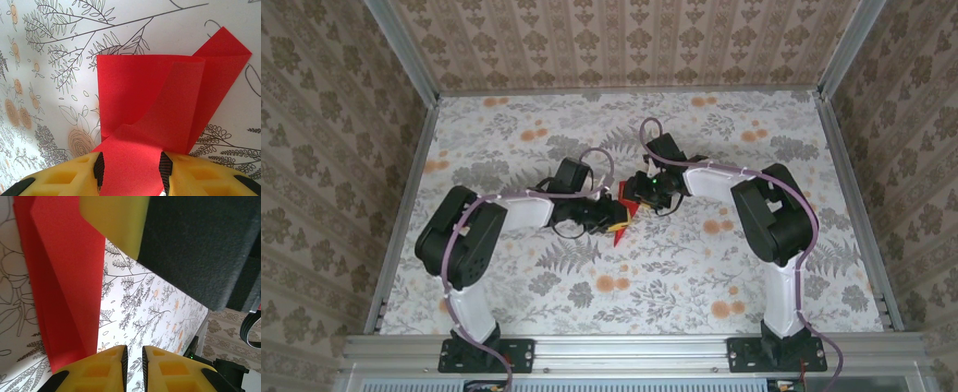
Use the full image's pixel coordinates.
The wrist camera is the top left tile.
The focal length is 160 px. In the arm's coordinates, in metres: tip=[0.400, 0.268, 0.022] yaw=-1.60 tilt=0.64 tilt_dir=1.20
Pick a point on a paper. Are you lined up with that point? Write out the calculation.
Paper: at (151, 81)
Where the gripper would land if it went straight down: (139, 153)
Offset right in the image: about 0.008 m
Offset up in the image: about 0.045 m
Image right, in the arm's axes = (cos(yaw), sin(yaw)) = (cos(-1.60), sin(-1.60)) = (-0.029, -1.000)
Image up, in the arm's axes = (-sin(yaw), cos(yaw)) = (1.000, -0.029)
Move = offset right * image right + offset up * image up = 0.008 * (-0.029, -1.000) + 0.045 * (1.000, -0.029) = (0.045, -0.009) m
New position = tip + move = (0.400, 0.268) + (0.045, -0.009) = (0.445, 0.259) m
Distance to move = sqrt(0.045^2 + (-0.009)^2) = 0.046 m
Lined up (within 0.02 m)? 0.046 >= 0.02, so no
